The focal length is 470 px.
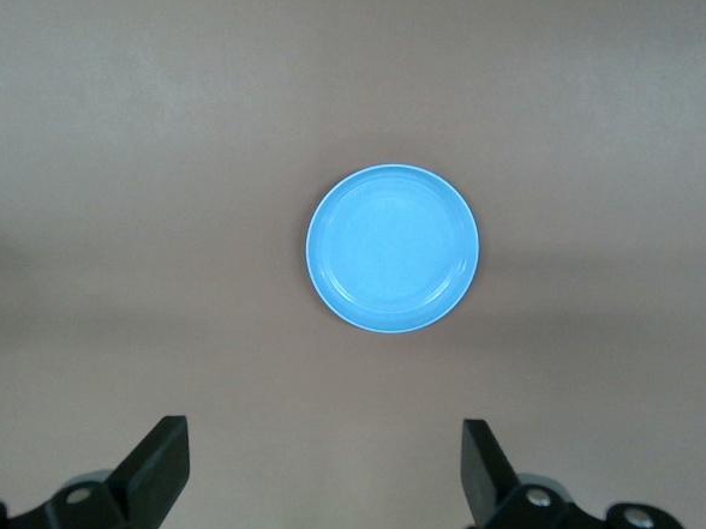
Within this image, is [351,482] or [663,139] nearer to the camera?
[663,139]

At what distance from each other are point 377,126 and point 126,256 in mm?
335

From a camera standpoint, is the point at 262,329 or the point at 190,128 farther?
the point at 262,329

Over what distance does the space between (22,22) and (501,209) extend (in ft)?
1.86

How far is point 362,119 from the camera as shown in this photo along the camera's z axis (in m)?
0.52

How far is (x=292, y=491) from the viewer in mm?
627

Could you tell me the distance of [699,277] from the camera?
0.55 meters

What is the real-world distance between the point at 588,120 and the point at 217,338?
0.51m

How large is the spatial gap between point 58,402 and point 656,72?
2.703ft

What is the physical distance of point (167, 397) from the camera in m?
0.60

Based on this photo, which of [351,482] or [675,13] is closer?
[675,13]

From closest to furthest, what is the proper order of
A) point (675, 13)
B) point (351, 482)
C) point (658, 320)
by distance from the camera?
point (675, 13), point (658, 320), point (351, 482)

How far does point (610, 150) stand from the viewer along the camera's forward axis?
52.3cm

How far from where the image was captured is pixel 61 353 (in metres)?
0.59

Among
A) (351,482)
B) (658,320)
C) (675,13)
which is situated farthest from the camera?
(351,482)

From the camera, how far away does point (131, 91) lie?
1.696 feet

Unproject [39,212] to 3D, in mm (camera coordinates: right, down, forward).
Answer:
(-370, -61, 549)

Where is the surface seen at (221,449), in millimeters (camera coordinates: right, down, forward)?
(-173, 244, 615)

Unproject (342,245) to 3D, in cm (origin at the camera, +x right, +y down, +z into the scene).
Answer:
(-1.2, -2.2, 54.4)

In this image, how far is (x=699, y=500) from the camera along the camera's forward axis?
2.024ft

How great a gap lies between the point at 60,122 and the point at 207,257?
0.22m

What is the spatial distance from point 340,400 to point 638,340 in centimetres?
38.1

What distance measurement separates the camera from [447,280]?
0.55m
